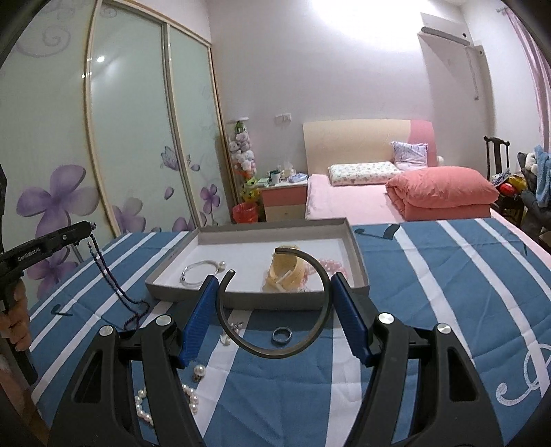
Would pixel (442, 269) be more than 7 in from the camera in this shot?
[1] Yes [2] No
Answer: 1
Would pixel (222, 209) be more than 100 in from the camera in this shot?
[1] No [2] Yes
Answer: 1
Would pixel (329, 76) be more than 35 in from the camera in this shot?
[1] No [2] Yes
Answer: 2
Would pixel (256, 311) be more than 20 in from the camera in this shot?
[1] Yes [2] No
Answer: 2
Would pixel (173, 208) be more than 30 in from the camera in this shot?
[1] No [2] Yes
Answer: 2
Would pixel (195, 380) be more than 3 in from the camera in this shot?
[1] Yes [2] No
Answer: 1
